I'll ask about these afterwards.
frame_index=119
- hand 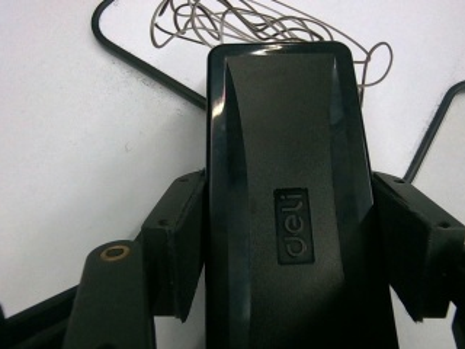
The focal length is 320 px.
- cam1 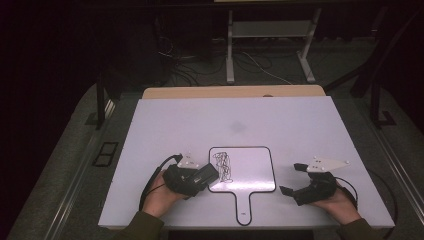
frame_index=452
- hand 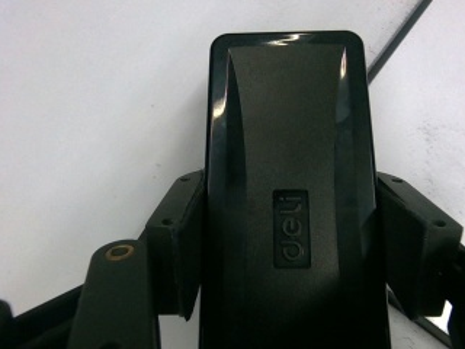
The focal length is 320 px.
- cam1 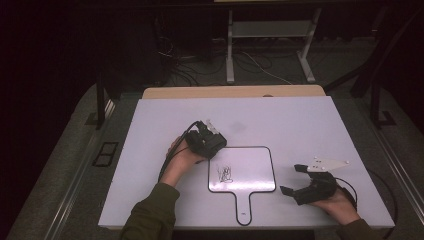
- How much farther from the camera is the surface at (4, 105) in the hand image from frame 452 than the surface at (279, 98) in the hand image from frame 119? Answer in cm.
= 7.7
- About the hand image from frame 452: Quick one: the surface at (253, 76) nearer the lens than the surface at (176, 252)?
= No.
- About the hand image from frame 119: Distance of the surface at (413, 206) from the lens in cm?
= 6.8
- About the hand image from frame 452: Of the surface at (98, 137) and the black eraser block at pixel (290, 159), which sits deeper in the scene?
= surface at (98, 137)
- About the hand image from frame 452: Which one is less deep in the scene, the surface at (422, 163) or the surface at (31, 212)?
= surface at (422, 163)
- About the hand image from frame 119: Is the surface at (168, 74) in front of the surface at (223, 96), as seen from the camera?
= No.
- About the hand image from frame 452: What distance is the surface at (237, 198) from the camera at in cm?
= 7.8
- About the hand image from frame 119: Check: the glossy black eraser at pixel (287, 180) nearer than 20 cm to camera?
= Yes.
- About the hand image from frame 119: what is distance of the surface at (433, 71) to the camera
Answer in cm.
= 13.8
